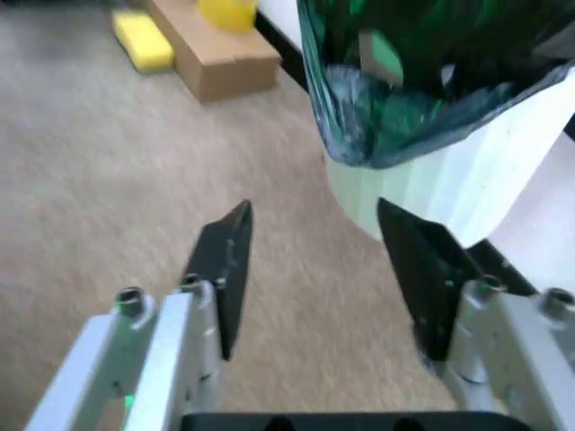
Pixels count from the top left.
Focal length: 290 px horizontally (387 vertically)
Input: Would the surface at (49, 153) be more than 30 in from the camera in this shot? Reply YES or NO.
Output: NO.
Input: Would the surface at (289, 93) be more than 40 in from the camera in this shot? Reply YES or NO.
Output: NO.
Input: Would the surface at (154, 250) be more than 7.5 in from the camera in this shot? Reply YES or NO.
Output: YES.
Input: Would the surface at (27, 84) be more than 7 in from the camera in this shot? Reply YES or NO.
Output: YES.
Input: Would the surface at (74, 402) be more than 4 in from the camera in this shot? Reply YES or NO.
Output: NO.
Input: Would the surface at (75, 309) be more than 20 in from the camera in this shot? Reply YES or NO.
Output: NO.
